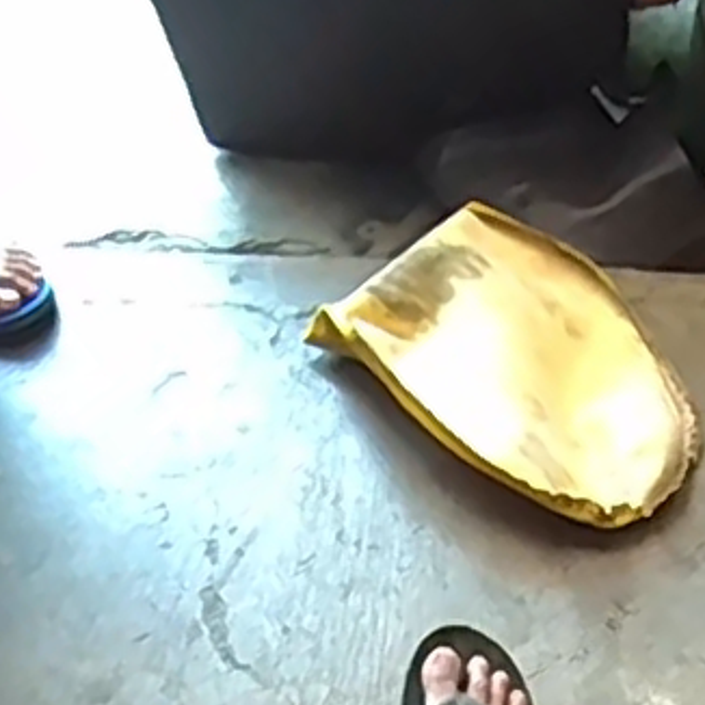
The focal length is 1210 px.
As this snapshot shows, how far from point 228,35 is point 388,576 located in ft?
3.101

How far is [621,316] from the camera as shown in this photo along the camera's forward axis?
1.344 meters

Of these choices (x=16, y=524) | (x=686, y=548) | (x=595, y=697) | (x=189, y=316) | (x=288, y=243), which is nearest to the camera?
(x=595, y=697)

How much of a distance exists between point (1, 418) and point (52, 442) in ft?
0.242

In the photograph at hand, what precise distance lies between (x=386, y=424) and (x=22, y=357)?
1.445 feet

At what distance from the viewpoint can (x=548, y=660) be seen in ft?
3.423

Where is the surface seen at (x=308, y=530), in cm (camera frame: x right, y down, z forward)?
(-4.3, 17.5, 119.0)

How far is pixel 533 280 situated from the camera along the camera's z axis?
136.4 cm

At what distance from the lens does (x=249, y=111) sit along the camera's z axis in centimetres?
184.7

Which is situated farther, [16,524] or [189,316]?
[189,316]

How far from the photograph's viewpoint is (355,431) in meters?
1.282

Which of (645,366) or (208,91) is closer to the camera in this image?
(645,366)

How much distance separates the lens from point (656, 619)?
41.74 inches

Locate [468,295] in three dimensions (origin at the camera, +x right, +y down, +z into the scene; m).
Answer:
(0.127, -0.062, 1.330)

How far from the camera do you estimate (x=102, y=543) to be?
1.215 meters

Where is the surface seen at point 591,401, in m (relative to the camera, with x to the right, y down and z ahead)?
(0.248, 0.050, 1.241)

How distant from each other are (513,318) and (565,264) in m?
0.124

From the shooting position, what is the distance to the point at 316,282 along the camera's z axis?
1492mm

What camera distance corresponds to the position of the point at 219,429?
51.48 inches

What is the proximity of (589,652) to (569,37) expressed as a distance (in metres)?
0.894

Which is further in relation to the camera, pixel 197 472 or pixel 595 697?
pixel 197 472

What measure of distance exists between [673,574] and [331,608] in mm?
320

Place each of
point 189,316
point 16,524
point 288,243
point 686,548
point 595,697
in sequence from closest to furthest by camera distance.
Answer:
point 595,697, point 686,548, point 16,524, point 189,316, point 288,243
